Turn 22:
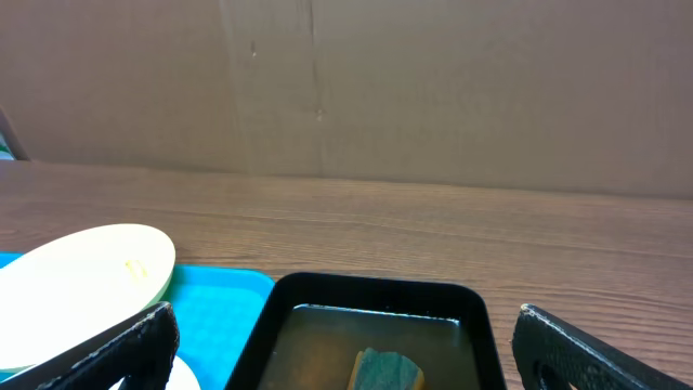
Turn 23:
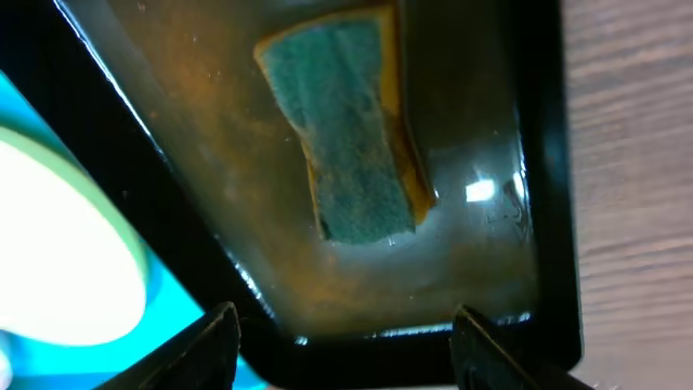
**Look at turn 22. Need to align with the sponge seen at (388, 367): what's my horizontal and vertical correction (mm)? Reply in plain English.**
Needs 34 millimetres right and 164 millimetres down to point at the sponge seen at (388, 367).

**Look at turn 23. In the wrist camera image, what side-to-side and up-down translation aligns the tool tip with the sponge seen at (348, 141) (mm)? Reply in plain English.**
2 millimetres right and 30 millimetres up to line up with the sponge seen at (348, 141).

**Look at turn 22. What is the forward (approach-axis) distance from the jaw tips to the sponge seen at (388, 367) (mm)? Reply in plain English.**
Approx. 119 millimetres.

